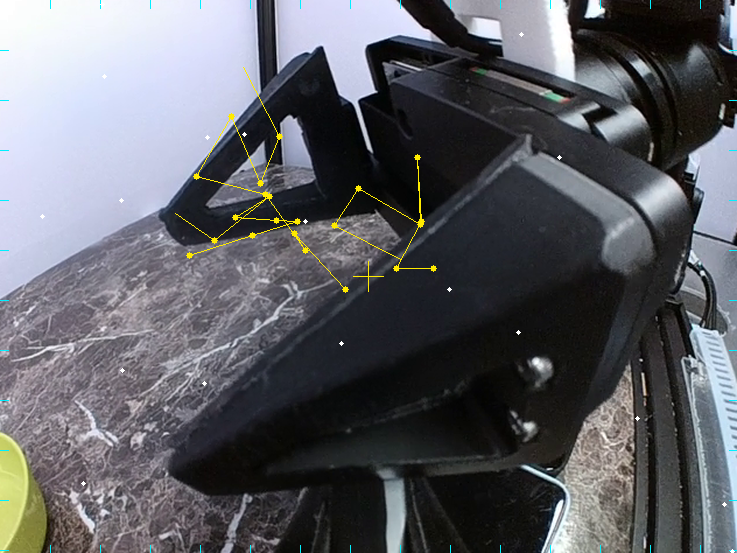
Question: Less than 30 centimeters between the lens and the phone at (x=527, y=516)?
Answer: Yes

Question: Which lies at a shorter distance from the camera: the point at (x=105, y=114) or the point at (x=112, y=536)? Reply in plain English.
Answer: The point at (x=112, y=536).

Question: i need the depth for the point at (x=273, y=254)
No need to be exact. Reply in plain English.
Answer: About 47 centimeters from the camera.

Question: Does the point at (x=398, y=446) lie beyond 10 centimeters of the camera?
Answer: No

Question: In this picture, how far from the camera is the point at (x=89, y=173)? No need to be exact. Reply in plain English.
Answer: The point at (x=89, y=173) sits about 50 centimeters away.

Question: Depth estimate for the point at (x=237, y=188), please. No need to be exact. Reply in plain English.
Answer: Maybe 70 centimeters.

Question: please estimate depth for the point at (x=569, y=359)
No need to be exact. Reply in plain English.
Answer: 5 centimeters, roughly.

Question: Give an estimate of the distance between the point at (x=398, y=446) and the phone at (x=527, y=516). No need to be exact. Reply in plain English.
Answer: That's roughly 18 centimeters.

